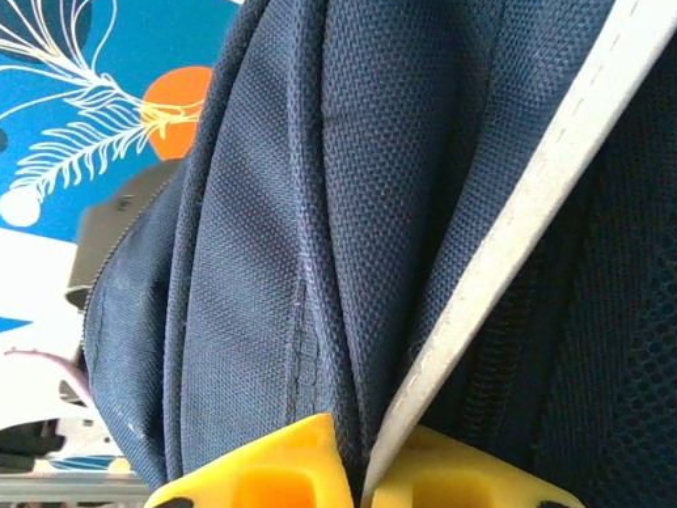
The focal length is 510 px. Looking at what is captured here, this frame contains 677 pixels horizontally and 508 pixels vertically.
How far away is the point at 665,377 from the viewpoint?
0.080 meters

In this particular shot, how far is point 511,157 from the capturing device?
0.068 meters

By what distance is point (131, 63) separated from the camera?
736 millimetres

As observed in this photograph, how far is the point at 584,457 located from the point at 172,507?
6.5 cm

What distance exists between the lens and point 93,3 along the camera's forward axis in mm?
705

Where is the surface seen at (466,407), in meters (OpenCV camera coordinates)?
(0.021, 0.025, 0.084)

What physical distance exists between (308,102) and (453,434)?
0.192ft

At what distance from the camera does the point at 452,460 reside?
2.85 inches

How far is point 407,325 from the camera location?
0.253 ft

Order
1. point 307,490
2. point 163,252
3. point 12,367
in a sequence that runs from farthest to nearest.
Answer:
point 12,367 → point 163,252 → point 307,490

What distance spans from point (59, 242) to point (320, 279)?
2.558 ft

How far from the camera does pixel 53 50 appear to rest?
699 mm

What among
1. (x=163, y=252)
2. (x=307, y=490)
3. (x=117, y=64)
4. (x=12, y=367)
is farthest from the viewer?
(x=117, y=64)

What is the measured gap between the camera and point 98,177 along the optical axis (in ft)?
2.456

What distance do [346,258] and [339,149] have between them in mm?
16

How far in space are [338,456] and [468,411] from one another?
24mm

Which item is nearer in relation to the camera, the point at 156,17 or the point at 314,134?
the point at 314,134

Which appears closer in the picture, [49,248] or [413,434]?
[413,434]

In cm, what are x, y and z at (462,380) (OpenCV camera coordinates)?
(2.0, 2.1, 8.3)

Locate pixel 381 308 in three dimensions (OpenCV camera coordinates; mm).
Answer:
(6, 8, 74)

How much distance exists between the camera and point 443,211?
0.078 m

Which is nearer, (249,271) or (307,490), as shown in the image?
(307,490)

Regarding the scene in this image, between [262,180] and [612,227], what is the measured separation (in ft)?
0.202
